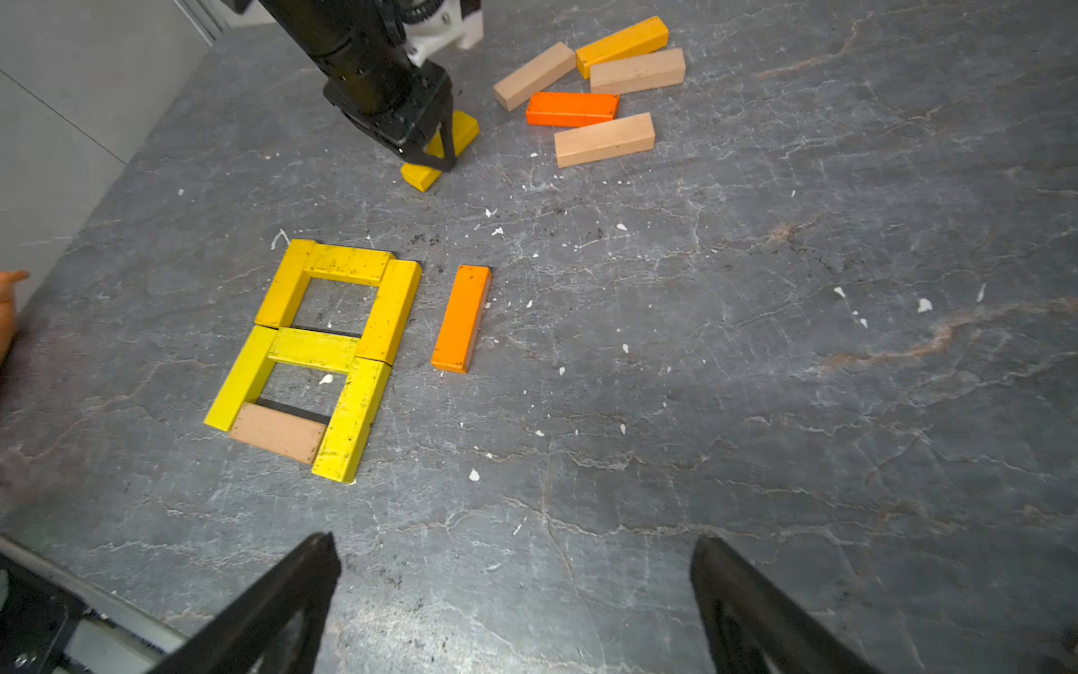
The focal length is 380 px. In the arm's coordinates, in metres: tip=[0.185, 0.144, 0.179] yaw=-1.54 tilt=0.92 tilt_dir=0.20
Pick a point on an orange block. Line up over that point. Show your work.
Orange block: pixel (463, 318)
Where the gripper would land: (576, 538)
Error right in the picture: about -0.083 m
Error up in the picture: about 0.151 m
Picture right, in the arm's axes = (cos(yaw), sin(yaw)) = (cos(-1.54), sin(-1.54)) = (0.031, -1.000)
Picture up, in the arm's axes = (-sin(yaw), cos(yaw)) = (1.000, 0.031)
Move = error right * picture right + error up * picture up = -0.083 * (0.031, -1.000) + 0.151 * (1.000, 0.031) = (0.148, 0.088) m
Target = tip + move = (0.185, 0.144) + (0.148, 0.088) = (0.333, 0.232) m
Length of the move = sqrt(0.148^2 + 0.088^2) = 0.172 m
Lined up before moving (within 0.02 m)? 0.172 >= 0.02, so no
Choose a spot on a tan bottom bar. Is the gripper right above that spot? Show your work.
Tan bottom bar: pixel (279, 432)
Where the gripper would land: (576, 538)
Error right in the picture: about -0.235 m
Error up in the picture: about 0.069 m
Picture right, in the arm's axes = (cos(yaw), sin(yaw)) = (cos(-1.54), sin(-1.54)) = (0.031, -1.000)
Picture up, in the arm's axes = (-sin(yaw), cos(yaw)) = (1.000, 0.031)
Move = error right * picture right + error up * picture up = -0.235 * (0.031, -1.000) + 0.069 * (1.000, 0.031) = (0.062, 0.237) m
Target = tip + move = (0.185, 0.144) + (0.062, 0.237) = (0.247, 0.381) m
Length of the move = sqrt(0.062^2 + 0.237^2) = 0.245 m
Lined up (within 0.02 m)? 0.245 >= 0.02, so no
